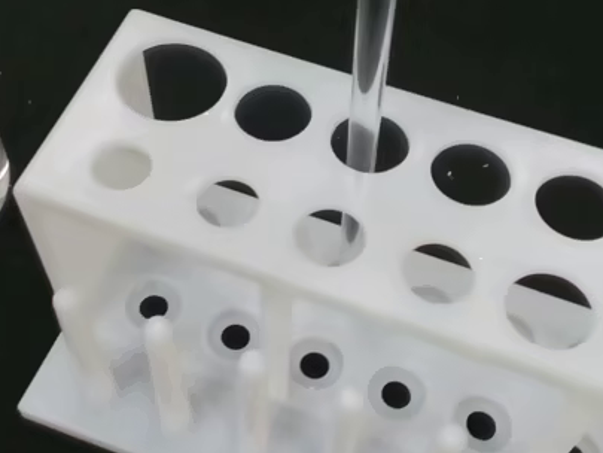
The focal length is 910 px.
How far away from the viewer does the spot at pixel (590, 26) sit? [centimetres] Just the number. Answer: 40.3
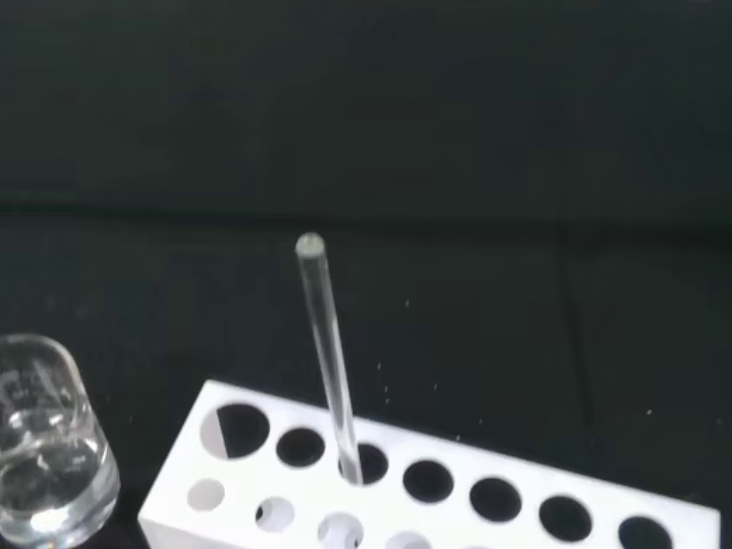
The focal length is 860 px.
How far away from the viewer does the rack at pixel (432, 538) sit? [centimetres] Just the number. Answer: 34.4
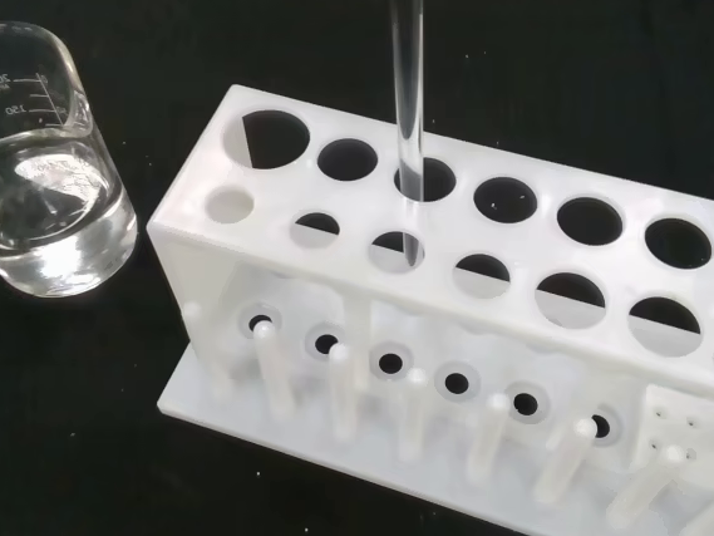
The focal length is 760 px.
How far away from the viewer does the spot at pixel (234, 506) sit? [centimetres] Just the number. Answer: 29.0
